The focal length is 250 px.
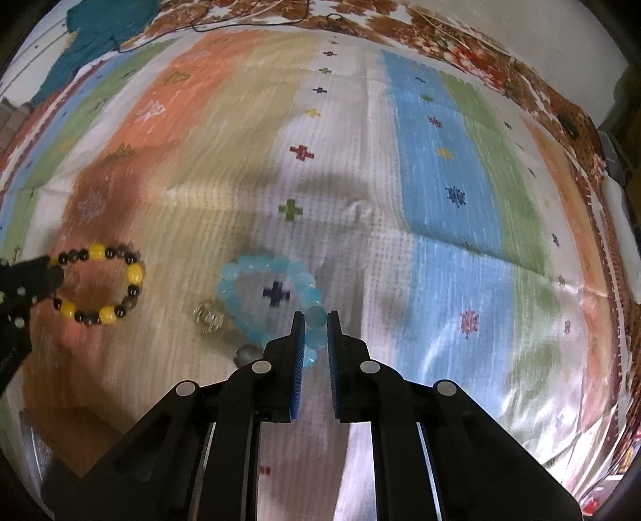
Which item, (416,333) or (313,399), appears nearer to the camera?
(313,399)

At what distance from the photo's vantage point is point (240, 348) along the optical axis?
132 millimetres

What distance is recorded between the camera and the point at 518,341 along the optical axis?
0.156 meters

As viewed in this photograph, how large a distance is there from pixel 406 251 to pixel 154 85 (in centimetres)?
35.6

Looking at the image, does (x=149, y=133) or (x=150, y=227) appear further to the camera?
(x=149, y=133)

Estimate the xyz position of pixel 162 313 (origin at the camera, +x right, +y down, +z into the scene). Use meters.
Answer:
(-0.101, 0.033, 0.132)

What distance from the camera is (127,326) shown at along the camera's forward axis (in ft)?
0.409

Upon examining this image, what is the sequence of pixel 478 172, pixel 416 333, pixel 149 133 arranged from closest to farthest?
pixel 416 333 < pixel 149 133 < pixel 478 172

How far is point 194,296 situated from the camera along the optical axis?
0.455 ft

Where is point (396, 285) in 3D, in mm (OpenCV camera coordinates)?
(49, 15, 153)

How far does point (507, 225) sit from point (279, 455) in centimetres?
27.5

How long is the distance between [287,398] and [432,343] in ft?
0.394

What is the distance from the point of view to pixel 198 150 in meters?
0.174

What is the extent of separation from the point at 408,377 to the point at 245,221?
14.8 cm

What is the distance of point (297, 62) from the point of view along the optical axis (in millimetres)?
242

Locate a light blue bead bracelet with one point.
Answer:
(240, 271)

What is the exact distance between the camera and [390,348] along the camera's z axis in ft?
0.463

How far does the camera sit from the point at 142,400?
0.360 feet
